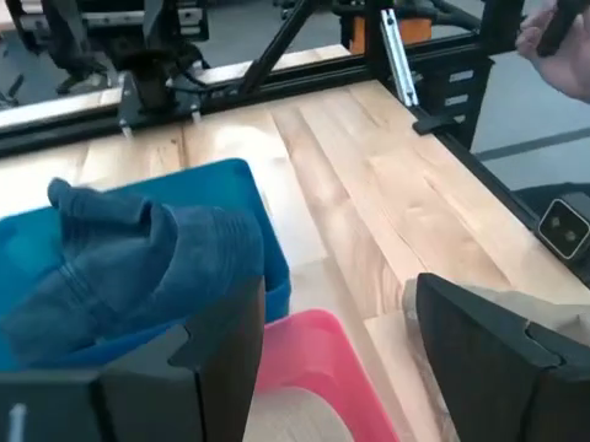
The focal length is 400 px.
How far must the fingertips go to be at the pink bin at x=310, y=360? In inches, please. 8.0 in
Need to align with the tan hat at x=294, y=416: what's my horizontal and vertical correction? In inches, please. 0.7 in to the left / 5.9 in down
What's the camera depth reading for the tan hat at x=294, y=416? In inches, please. 10.1 in
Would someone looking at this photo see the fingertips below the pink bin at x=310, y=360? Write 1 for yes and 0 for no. 0
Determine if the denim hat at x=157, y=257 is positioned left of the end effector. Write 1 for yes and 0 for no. 1
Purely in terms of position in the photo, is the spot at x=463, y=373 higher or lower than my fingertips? lower
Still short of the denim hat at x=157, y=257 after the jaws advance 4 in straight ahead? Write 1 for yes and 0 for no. 1
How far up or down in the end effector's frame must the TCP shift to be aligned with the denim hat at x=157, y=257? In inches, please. 2.8 in down
